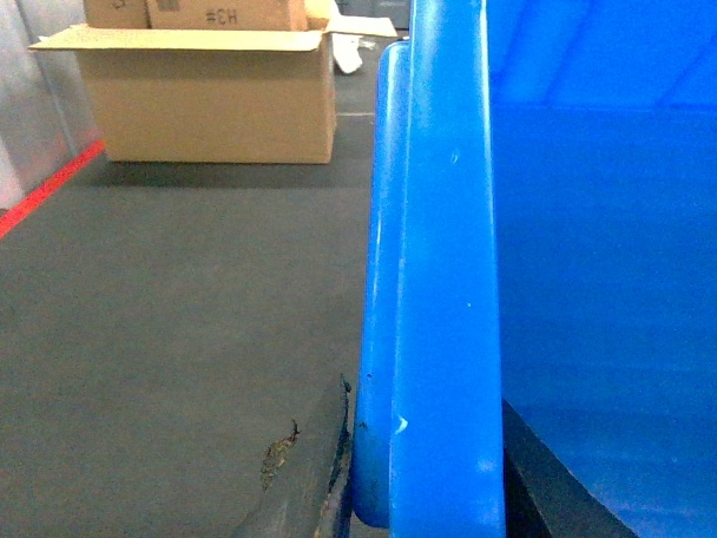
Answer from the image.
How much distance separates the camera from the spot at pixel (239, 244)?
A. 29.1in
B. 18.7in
A. 29.1in
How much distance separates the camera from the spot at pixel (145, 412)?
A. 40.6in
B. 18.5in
B. 18.5in
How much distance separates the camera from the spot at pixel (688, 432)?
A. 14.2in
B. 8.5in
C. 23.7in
B. 8.5in
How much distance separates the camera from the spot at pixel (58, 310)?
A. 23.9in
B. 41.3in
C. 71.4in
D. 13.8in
A. 23.9in
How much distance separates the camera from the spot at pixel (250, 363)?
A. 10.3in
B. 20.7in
B. 20.7in
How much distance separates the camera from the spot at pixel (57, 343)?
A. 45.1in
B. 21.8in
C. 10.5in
B. 21.8in
